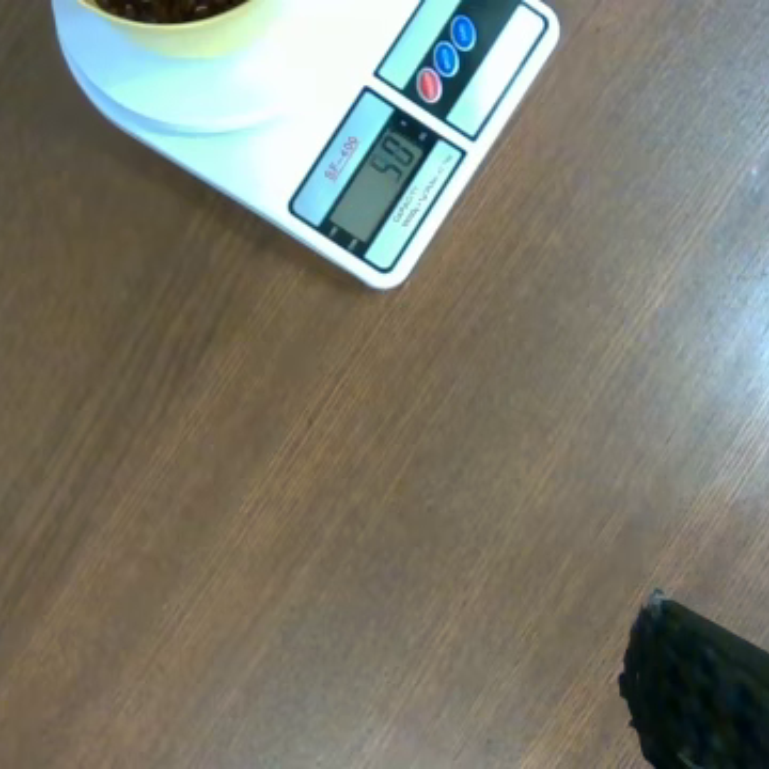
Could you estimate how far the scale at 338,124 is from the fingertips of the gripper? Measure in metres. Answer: 0.266 m
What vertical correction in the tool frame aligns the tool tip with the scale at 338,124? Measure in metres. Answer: Up by 0.040 m
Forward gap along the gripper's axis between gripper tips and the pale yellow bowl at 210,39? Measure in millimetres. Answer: 227 mm
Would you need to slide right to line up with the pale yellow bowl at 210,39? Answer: No
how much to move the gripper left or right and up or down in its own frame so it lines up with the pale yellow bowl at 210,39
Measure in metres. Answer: Left by 0.041 m and up by 0.075 m
